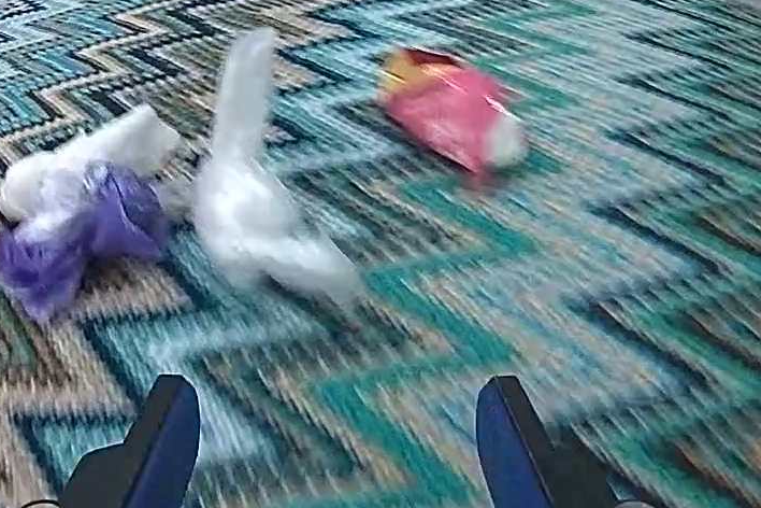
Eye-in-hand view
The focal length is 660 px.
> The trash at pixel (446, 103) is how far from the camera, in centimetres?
23.1 cm or so.
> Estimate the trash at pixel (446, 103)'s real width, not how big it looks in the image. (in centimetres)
Just about 3.4 cm.
